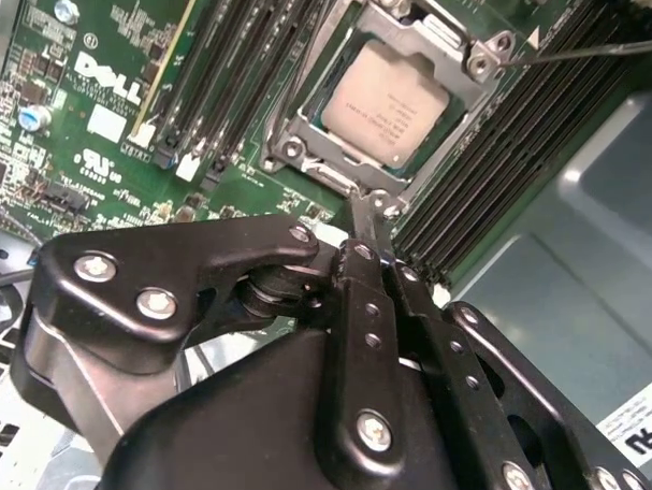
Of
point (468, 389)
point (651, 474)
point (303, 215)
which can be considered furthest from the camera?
point (303, 215)

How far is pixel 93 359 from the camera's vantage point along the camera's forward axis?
0.067m

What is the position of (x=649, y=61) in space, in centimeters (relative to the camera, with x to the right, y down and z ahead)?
(14.1, -8.0, 18.3)

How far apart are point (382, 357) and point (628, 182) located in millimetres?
160

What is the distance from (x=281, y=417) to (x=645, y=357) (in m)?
0.133

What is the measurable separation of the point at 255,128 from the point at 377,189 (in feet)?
0.204

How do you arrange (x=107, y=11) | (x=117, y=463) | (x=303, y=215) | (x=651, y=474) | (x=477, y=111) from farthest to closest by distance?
(x=303, y=215) → (x=477, y=111) → (x=107, y=11) → (x=651, y=474) → (x=117, y=463)

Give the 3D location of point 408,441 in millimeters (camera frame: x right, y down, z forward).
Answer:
(14, 33, 72)

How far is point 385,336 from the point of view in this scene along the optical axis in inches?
3.36

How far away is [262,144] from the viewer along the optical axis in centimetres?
19.1

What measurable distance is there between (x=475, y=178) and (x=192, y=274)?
0.529 ft

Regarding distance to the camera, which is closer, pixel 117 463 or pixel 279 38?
pixel 117 463

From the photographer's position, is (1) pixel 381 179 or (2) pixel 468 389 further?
(1) pixel 381 179

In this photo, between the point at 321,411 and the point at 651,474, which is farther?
the point at 651,474

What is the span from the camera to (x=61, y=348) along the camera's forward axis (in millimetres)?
67

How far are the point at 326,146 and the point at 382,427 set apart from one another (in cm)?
14.2

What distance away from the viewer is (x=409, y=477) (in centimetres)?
6.5

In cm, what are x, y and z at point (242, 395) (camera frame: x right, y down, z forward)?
(-1.3, 2.3, 6.5)

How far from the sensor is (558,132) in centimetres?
19.6

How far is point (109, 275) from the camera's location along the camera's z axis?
0.230ft

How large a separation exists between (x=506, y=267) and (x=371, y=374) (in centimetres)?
16.2

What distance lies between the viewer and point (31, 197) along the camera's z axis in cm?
19.6

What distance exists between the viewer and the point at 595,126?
197 millimetres
